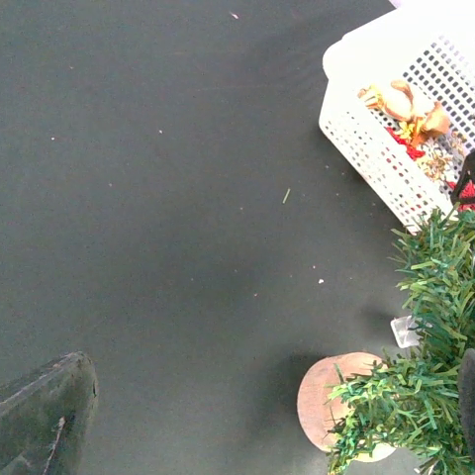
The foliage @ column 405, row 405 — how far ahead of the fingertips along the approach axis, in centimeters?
5.8 centimeters

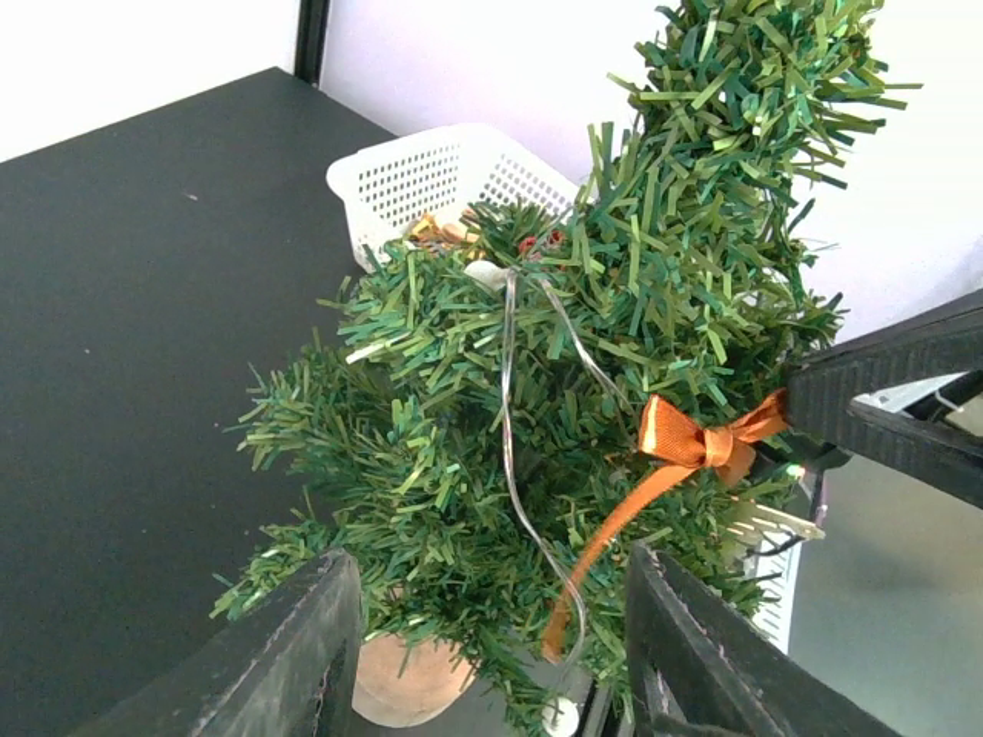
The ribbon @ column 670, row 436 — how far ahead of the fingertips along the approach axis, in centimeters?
7.1 centimeters

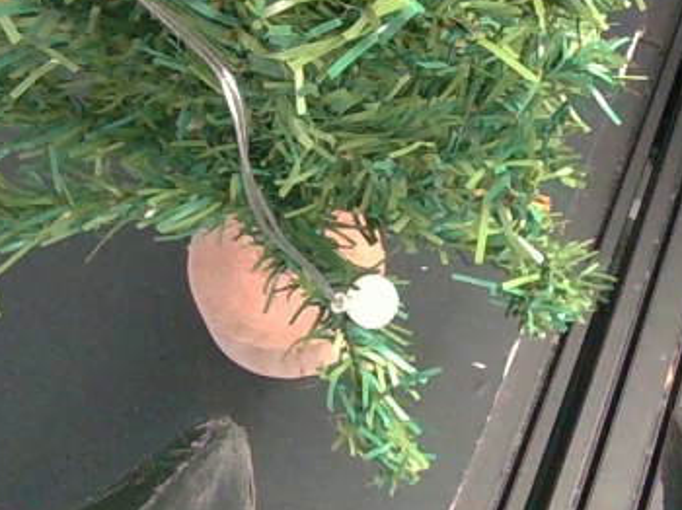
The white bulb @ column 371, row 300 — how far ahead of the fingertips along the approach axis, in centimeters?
11.3 centimeters

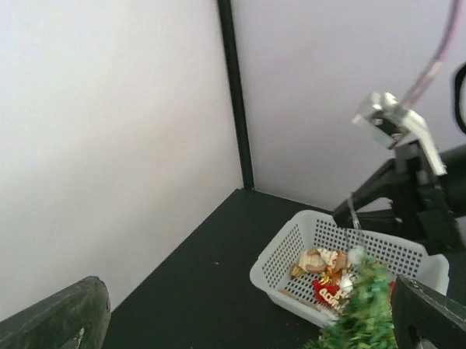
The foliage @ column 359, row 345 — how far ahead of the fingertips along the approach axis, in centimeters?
5.4 centimeters

